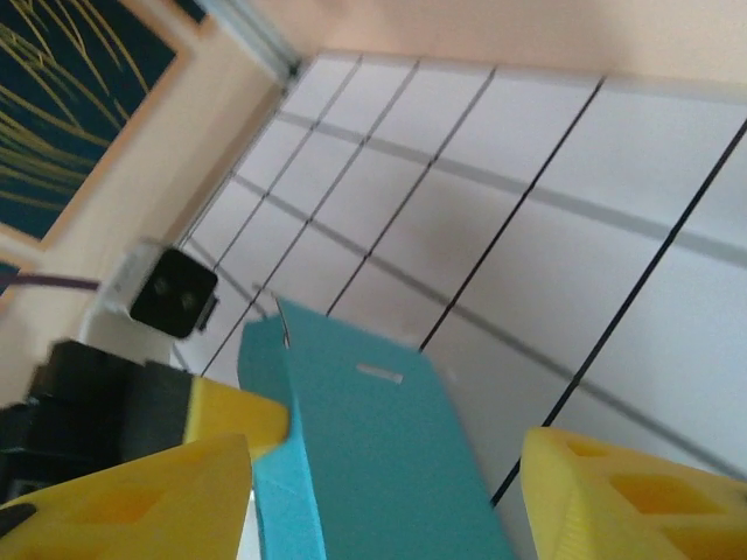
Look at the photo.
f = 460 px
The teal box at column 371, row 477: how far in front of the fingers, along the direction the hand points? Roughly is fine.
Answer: 7 cm
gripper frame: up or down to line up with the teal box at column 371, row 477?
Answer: down
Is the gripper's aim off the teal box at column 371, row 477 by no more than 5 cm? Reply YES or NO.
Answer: NO
